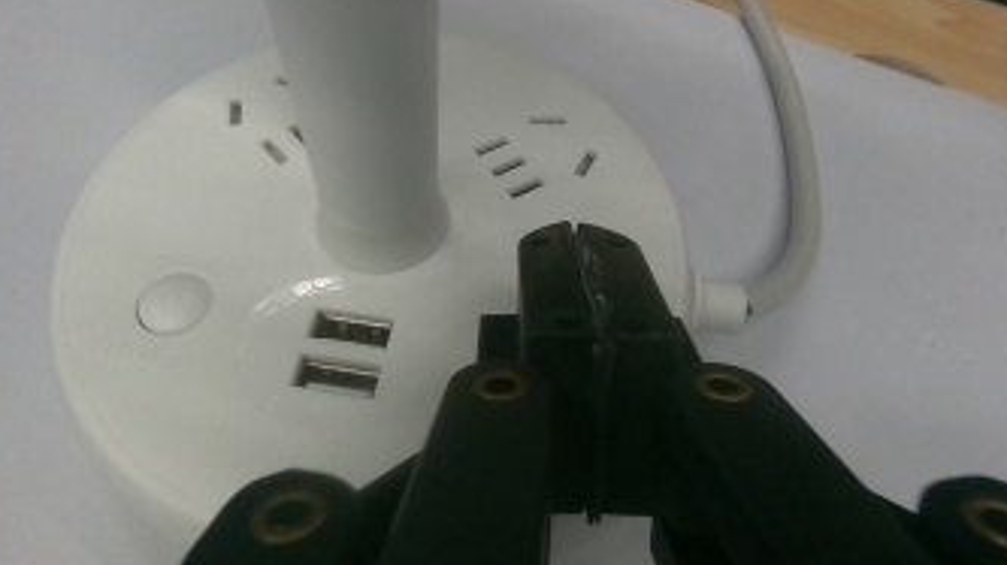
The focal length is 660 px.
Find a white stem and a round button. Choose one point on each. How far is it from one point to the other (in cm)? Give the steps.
White stem: at (358, 71), depth ≈ 8.4 cm
Round button: at (173, 303), depth ≈ 11.1 cm
Difference in the image plane ≈ 4.9 cm
Depth difference = 11.1 - 8.4 = 2.7 cm
Straight-line distance = √(difference in the image plane² + depth difference²) = √(4.9² + 2.7²) = 5.6 cm
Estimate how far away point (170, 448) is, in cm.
9.8
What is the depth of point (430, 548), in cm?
5.1
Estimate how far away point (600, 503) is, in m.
0.08
